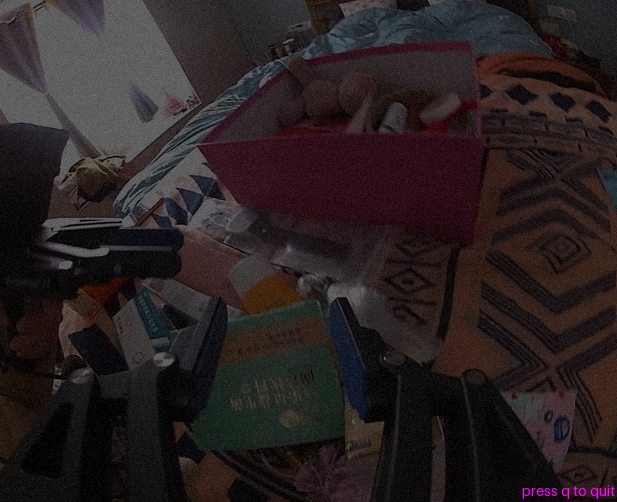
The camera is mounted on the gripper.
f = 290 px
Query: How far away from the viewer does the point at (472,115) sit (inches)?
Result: 10.6 inches.
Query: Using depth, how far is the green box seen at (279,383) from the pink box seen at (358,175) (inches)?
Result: 6.5 inches.
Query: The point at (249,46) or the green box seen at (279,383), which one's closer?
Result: The green box seen at (279,383).
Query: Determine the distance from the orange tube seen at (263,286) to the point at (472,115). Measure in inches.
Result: 11.8 inches.
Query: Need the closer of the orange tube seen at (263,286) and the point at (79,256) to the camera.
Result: The point at (79,256).
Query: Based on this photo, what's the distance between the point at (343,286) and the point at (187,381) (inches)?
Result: 6.2 inches.
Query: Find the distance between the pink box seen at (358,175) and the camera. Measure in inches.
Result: 8.7 inches.
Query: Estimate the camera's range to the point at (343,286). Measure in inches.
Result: 8.4 inches.
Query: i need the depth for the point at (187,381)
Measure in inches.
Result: 2.7 inches.
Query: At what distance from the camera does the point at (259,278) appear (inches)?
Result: 9.0 inches.
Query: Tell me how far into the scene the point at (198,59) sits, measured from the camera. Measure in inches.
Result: 80.2 inches.
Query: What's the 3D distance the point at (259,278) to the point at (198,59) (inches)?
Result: 106.5 inches.
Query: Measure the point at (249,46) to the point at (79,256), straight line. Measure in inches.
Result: 123.0 inches.
